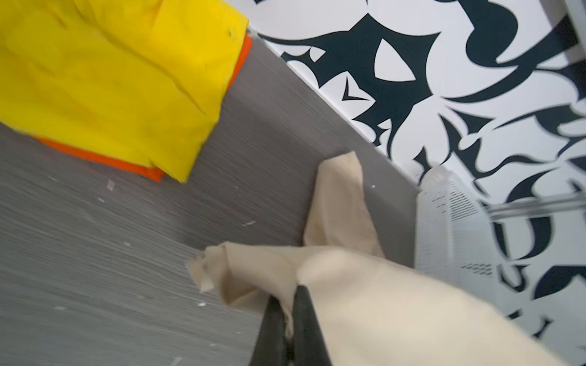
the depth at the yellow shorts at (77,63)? It's 9.3 inches away.
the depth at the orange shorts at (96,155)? It's 10.8 inches away.
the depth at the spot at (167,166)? It's 11.5 inches away.
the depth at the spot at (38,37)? It's 8.5 inches away.
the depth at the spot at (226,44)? It's 15.0 inches away.
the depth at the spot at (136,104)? It's 10.5 inches away.
